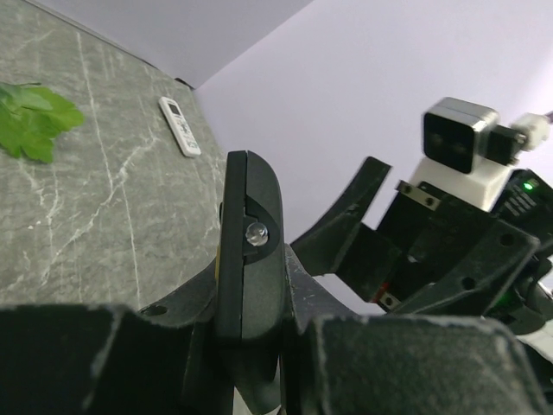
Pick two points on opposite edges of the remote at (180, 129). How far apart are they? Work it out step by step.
Real size ≈ 13.6 cm
Edges: (164, 96), (194, 157)
Apparent size = √((194 − 164)² + (157 − 96)²) = 68 px
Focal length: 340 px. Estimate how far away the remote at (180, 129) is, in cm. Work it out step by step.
Depth = focal length × real size ÷ apparent size = 340 × 13.6 ÷ 68 = 68.0 cm
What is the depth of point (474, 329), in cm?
3.3
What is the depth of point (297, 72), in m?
0.82
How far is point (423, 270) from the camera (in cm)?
23.5
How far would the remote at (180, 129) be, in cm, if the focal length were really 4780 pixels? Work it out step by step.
Depth = focal length × real size ÷ apparent size = 4780 × 13.6 ÷ 68 = 956.0 cm
